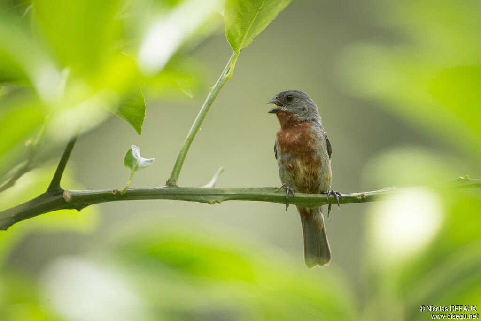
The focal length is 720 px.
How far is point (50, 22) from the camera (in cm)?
19.0
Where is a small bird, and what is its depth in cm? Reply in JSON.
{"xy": [305, 165], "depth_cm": 40.5}
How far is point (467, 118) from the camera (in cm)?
23.1
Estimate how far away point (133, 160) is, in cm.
22.1
